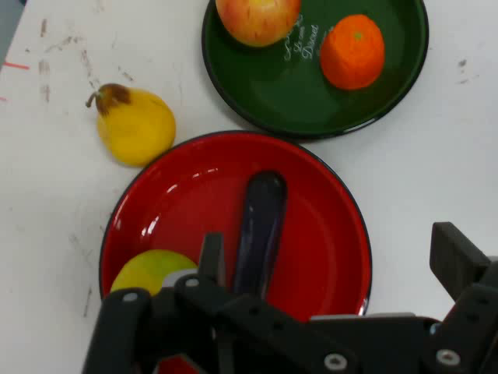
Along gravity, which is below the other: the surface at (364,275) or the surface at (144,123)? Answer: the surface at (364,275)
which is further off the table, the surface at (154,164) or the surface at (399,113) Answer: the surface at (154,164)
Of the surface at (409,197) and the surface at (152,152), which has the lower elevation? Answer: the surface at (409,197)
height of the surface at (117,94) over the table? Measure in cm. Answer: roughly 8 centimetres
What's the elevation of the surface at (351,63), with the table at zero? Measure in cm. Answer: roughly 5 centimetres
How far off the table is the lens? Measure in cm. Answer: roughly 45 centimetres
